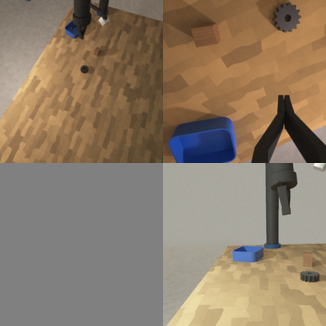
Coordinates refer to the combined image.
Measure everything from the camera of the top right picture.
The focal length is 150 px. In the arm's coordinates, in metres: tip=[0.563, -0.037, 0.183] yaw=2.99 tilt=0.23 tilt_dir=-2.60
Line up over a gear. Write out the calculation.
Gear: pixel (291, 16)
Where the gripper would land: (259, 58)
Gap right in the image ≈ 0.057 m
Gap up in the image ≈ 0.083 m
Image right, in the arm's axes = (cos(yaw), sin(yaw)) = (cos(2.99), sin(2.99)) = (-0.989, 0.151)
Image up, in the arm's axes = (-sin(yaw), cos(yaw)) = (-0.151, -0.989)
Move = gap right × image right + gap up × image up = 0.057 × (-0.989, 0.151) + 0.083 × (-0.151, -0.989) = (-0.069, -0.073) m
New position = tip + move = (0.563, -0.037) + (-0.069, -0.073) = (0.494, -0.110) m
Distance to move = √((-0.069)² + (-0.073)²) = 0.100 m
Lined up to begin with (within 0.02 m)? 0.100 ≥ 0.02, so no
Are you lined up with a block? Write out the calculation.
Block: pixel (205, 35)
Where the gripper would land: (259, 58)
Gap right in the image ≈ -0.091 m
Gap up in the image ≈ 0.053 m
Image right, in the arm's axes = (cos(yaw), sin(yaw)) = (cos(2.99), sin(2.99)) = (-0.989, 0.151)
Image up, in the arm's axes = (-sin(yaw), cos(yaw)) = (-0.151, -0.989)
Move = gap right × image right + gap up × image up = -0.091 × (-0.989, 0.151) + 0.053 × (-0.151, -0.989) = (0.082, -0.066) m
New position = tip + move = (0.563, -0.037) + (0.082, -0.066) = (0.645, -0.103) m
Distance to move = √(0.082² + (-0.066)²) = 0.105 m
Lined up (within 0.02 m)? 0.105 ≥ 0.02, so no
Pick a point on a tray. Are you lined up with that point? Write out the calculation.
Tray: pixel (204, 142)
Where the gripper would land: (259, 58)
Gap right in the image ≈ -0.137 m
Gap up in the image ≈ -0.207 m
Image right, in the arm's axes = (cos(yaw), sin(yaw)) = (cos(2.99), sin(2.99)) = (-0.989, 0.151)
Image up, in the arm's axes = (-sin(yaw), cos(yaw)) = (-0.151, -0.989)
Move = gap right × image right + gap up × image up = -0.137 × (-0.989, 0.151) + (-0.207) × (-0.151, -0.989) = (0.167, 0.184) m
New position = tip + move = (0.563, -0.037) + (0.167, 0.184) = (0.730, 0.147) m
Distance to move = √(0.167² + 0.184²) = 0.248 m
Lined up (within 0.02 m)? 0.248 ≥ 0.02, so no
